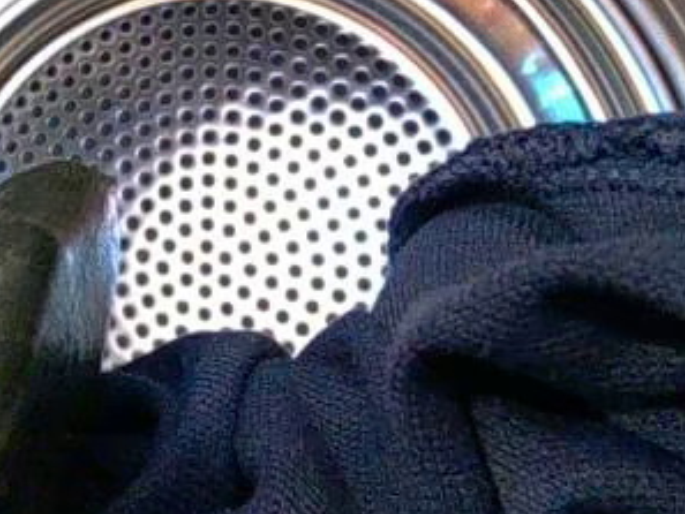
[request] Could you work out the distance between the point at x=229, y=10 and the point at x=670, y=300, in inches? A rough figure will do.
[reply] About 19 in.
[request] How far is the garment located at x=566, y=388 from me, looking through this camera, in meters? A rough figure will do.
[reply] About 0.07 m.
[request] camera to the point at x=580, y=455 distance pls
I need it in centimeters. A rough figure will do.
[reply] About 7 cm.
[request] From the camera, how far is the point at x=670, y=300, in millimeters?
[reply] About 62 mm.
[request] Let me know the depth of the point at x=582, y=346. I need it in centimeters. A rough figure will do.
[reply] About 7 cm.
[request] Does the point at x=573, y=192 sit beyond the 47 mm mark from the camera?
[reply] Yes.
